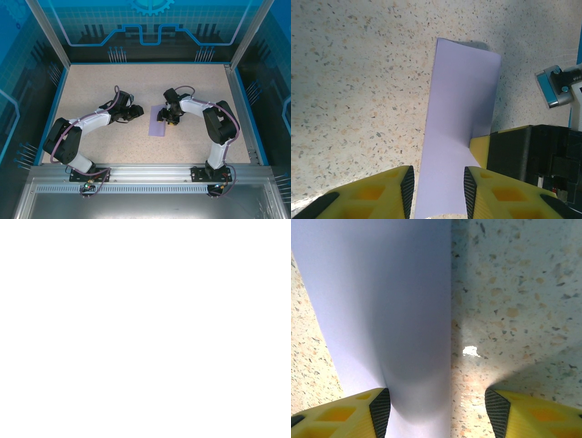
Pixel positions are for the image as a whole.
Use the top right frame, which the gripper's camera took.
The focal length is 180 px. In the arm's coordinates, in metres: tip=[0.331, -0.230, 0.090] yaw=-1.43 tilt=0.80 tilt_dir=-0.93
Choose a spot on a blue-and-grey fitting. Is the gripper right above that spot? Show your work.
Blue-and-grey fitting: pixel (552, 86)
Going straight down, the gripper lands at: (378, 140)
Gap right in the picture ≈ 0.148 m
Gap up in the picture ≈ 0.045 m
Picture right, in the arm's axes = (cos(yaw), sin(yaw)) = (cos(-1.43), sin(-1.43)) = (0.140, -0.990)
Picture up, in the arm's axes = (-sin(yaw), cos(yaw)) = (0.990, 0.140)
Move = gap right × picture right + gap up × picture up = 0.148 × (0.140, -0.990) + 0.045 × (0.990, 0.140) = (0.065, -0.140) m
Goal = tip + move = (0.331, -0.230) + (0.065, -0.140) = (0.396, -0.370) m
Distance to move = √(0.065² + (-0.140)²) = 0.154 m
Lined up (within 0.02 m)? 0.154 ≥ 0.02, so no
